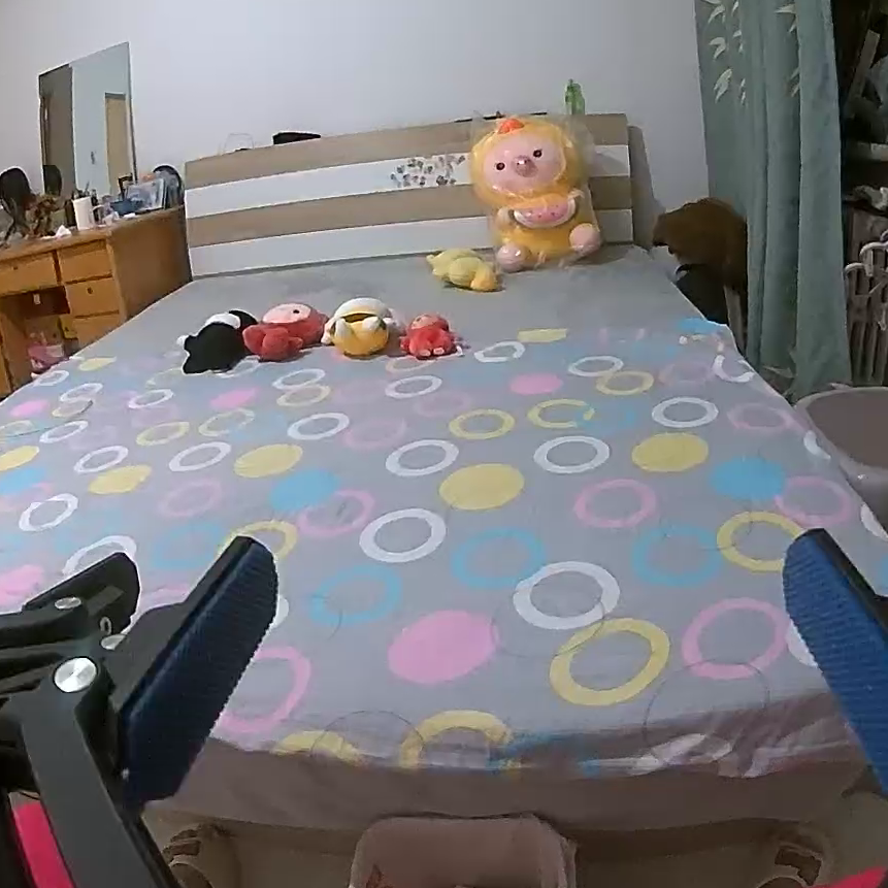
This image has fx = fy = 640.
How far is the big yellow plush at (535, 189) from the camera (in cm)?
207.7
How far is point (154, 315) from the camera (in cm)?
187.0
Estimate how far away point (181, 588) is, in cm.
62.6
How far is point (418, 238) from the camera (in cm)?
229.9
